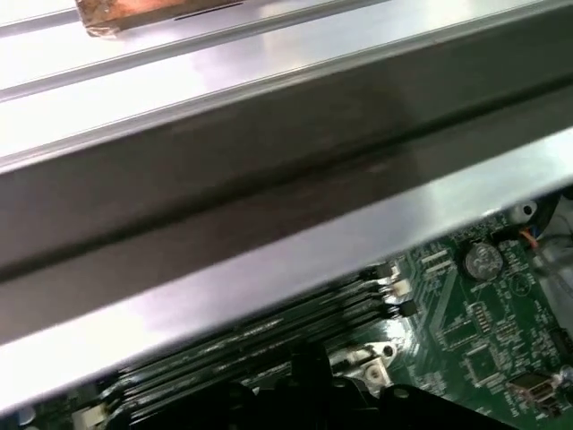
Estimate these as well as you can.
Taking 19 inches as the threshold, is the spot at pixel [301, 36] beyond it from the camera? No
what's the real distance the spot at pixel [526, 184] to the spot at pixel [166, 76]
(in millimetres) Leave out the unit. 220
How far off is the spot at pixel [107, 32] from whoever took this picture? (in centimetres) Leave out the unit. 20.9
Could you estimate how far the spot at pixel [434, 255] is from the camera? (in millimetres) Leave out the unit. 190
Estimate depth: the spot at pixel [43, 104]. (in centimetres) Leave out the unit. 20.2
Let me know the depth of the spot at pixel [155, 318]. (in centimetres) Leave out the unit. 2.9
